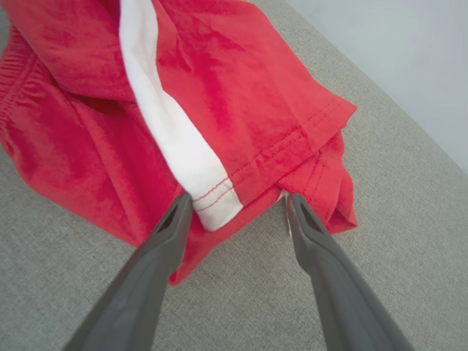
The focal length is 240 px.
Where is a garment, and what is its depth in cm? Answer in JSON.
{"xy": [159, 101], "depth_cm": 11.1}
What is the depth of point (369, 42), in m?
0.389
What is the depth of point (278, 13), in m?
0.255
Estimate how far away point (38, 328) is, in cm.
10.7
